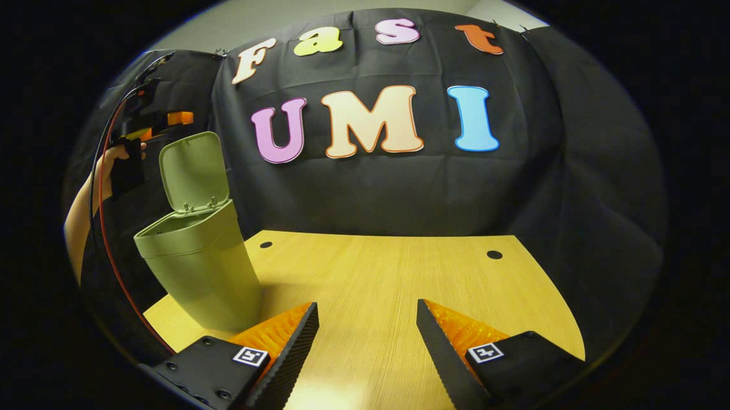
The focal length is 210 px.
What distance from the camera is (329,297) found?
1.489ft

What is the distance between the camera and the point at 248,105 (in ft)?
2.50

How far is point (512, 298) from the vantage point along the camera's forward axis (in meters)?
0.37

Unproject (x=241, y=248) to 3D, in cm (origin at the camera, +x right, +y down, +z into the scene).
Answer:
(-27.6, 10.1, 39.5)

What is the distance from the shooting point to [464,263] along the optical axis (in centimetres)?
55.7

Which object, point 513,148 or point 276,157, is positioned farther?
point 276,157

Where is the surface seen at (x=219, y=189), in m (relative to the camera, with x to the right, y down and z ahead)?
(-0.332, -0.054, 0.393)

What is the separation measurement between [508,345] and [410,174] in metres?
0.70

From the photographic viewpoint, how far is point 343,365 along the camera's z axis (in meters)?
0.26

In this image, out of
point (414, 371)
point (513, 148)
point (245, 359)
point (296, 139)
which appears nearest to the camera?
point (245, 359)

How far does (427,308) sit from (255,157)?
946 mm

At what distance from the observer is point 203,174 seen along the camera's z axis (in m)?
0.37

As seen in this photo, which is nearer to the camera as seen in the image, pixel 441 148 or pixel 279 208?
pixel 441 148

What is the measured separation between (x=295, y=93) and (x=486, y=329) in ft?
3.11

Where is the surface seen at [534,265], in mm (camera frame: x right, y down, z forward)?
(550, 194, 476)

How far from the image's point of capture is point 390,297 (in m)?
0.45

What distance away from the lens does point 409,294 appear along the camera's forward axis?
449 millimetres

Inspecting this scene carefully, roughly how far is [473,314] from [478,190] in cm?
50.1

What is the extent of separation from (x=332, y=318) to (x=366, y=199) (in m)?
0.51

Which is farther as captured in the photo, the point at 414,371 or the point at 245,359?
the point at 414,371

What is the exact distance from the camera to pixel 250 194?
892mm

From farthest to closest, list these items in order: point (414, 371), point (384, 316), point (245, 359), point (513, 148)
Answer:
1. point (513, 148)
2. point (384, 316)
3. point (414, 371)
4. point (245, 359)

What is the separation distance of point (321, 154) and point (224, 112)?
647 millimetres
